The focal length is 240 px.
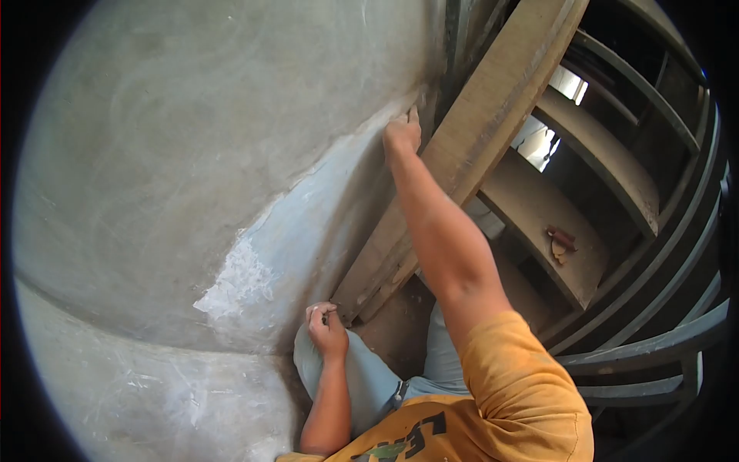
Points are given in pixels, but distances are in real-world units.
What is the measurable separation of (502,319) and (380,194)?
494mm

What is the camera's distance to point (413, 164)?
0.370 metres

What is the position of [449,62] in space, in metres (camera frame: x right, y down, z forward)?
(0.160, -0.373, 0.394)

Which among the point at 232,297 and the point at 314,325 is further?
the point at 314,325

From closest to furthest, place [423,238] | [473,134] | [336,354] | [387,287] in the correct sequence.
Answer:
[423,238]
[473,134]
[336,354]
[387,287]

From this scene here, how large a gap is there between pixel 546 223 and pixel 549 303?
0.837 feet

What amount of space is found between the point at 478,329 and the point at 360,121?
1.146ft

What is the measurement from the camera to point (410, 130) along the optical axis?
0.408 m

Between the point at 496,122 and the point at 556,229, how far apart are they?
0.339 m

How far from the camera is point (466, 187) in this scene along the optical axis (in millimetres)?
456

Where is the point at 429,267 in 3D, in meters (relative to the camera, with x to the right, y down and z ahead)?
(0.076, 0.045, 0.326)

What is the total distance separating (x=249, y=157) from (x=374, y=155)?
0.988 feet

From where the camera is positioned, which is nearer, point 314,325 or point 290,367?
point 314,325

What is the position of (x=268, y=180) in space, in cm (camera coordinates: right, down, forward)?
(-13.8, -7.0, 27.9)

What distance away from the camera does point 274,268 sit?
1.337 feet

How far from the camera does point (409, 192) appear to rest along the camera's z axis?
14.17 inches

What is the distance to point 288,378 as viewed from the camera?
0.609 meters

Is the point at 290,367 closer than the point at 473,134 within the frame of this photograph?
No

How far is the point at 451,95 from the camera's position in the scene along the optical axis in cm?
47.5

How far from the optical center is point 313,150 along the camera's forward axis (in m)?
0.319

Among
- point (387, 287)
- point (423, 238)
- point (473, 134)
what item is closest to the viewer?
point (423, 238)

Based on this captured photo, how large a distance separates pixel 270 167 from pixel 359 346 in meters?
0.471

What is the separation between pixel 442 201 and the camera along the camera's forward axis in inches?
13.07
